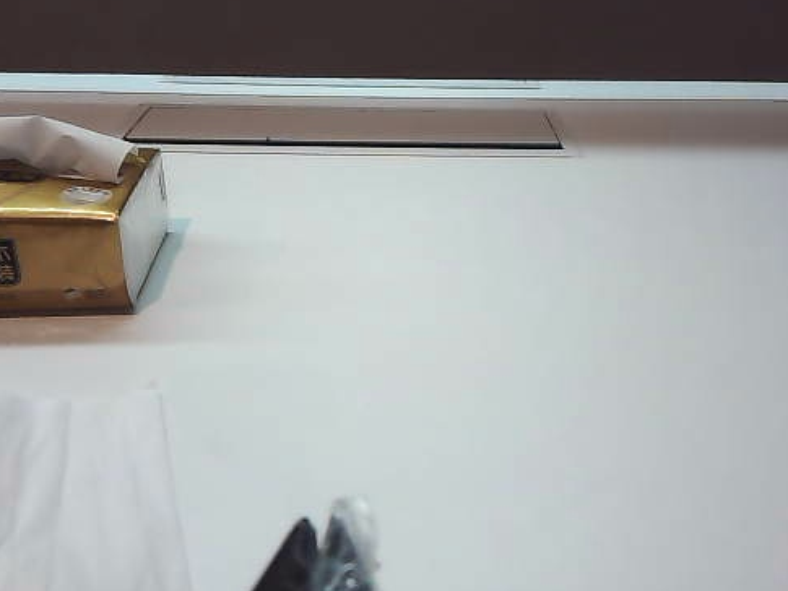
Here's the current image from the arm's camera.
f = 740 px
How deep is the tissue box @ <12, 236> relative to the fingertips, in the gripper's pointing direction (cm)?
Around 25.9cm
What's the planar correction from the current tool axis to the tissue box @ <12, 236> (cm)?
19.1cm left, 11.3cm down
